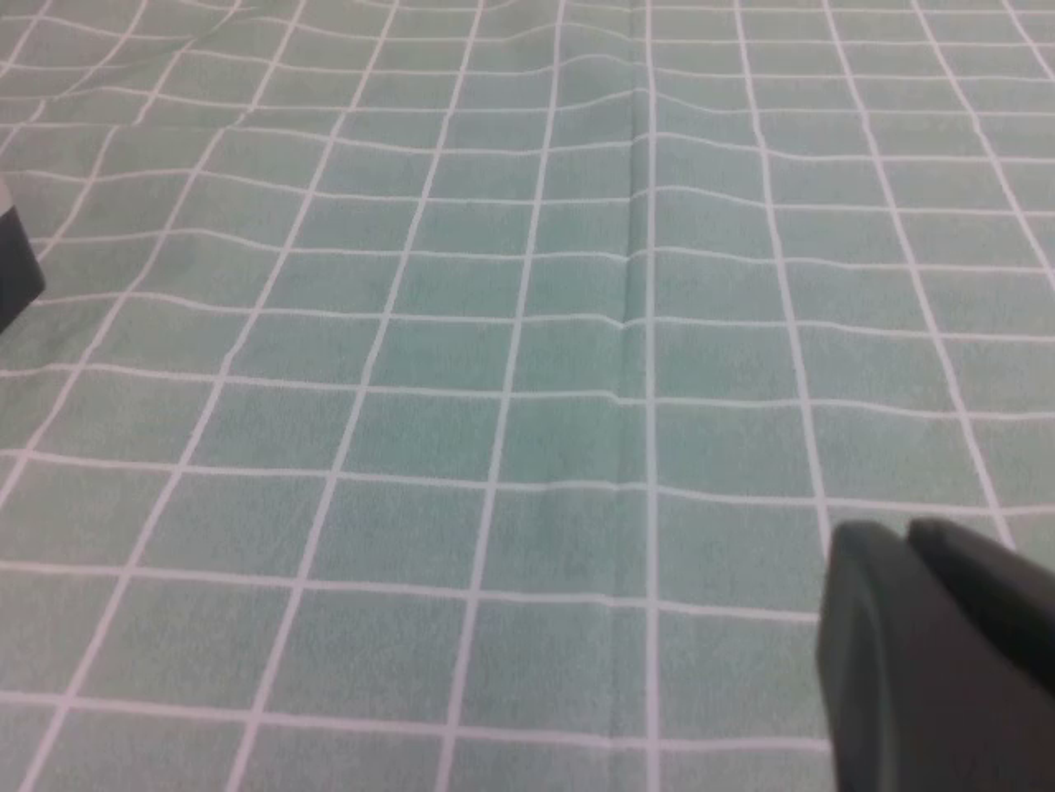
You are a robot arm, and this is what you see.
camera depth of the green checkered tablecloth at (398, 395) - 326 mm
